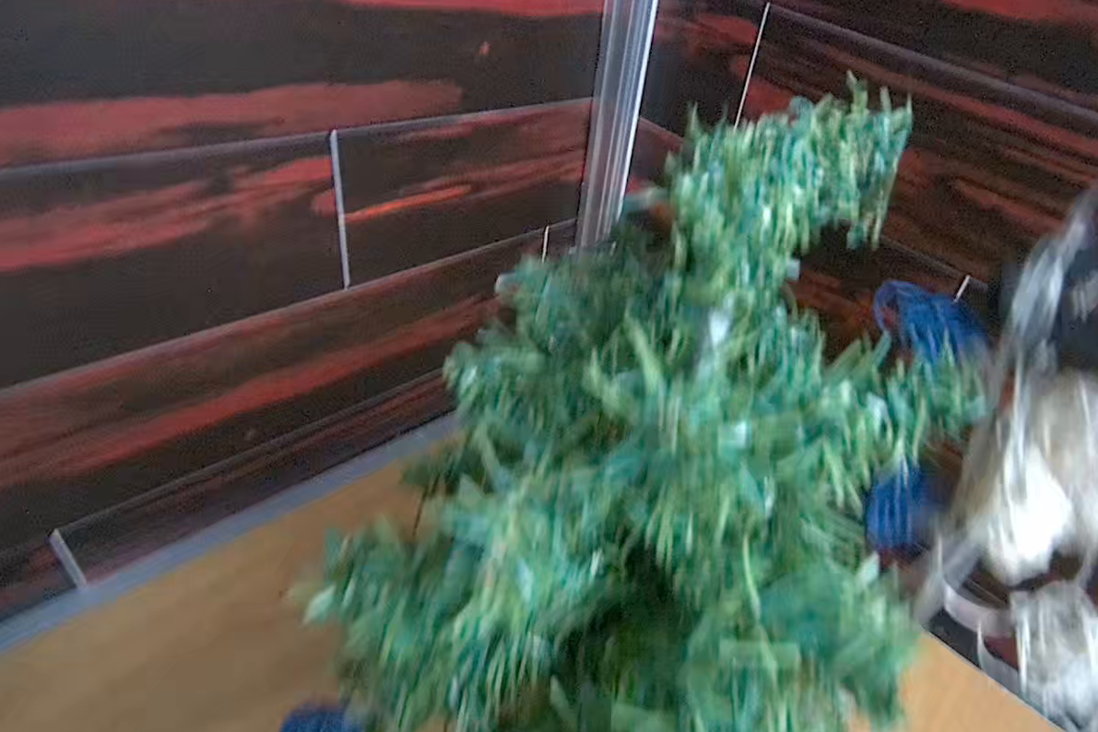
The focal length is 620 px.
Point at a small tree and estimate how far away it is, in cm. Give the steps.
Position in the image: (641, 621)
Opposite edges: (451, 357), (914, 641)
Span in pixels = √((914 − 451)² + (641 − 357)²) = 543 px
True span ≈ 15.2 cm
Depth = focal length × true span ÷ span in pixels = 620 × 15.2 ÷ 543 = 17.4 cm
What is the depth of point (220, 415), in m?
0.46
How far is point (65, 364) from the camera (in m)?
0.37
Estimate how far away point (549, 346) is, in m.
0.18
